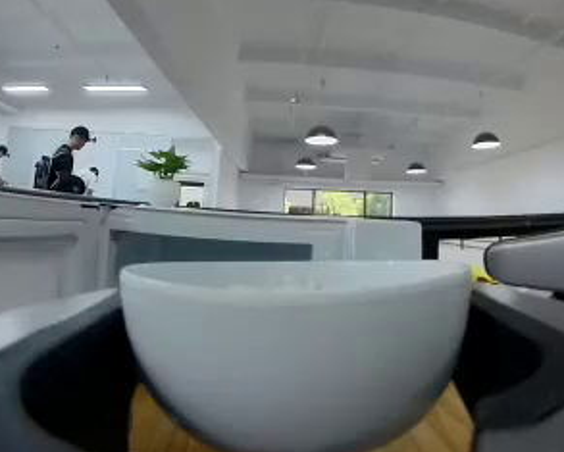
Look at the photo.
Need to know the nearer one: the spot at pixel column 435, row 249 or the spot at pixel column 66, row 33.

The spot at pixel column 435, row 249 is in front.

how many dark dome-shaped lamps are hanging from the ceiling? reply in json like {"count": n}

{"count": 4}

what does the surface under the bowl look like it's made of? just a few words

light brown wood

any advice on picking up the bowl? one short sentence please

grip it gently by the rim and keep it level so nothing inside spills.

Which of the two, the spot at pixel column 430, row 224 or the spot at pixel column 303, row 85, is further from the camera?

The spot at pixel column 303, row 85 lies farther out.

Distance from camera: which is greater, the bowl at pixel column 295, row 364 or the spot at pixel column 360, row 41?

the spot at pixel column 360, row 41

